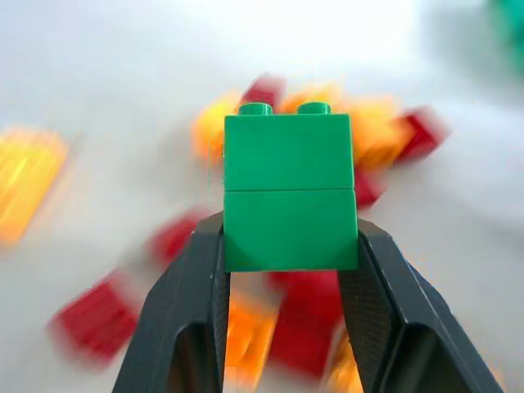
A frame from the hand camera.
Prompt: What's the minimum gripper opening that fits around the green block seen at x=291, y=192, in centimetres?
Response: 1.9 centimetres

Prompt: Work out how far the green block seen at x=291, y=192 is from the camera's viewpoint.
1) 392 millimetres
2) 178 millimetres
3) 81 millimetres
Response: 3) 81 millimetres

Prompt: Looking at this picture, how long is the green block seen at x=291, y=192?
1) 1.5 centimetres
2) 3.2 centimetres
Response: 2) 3.2 centimetres

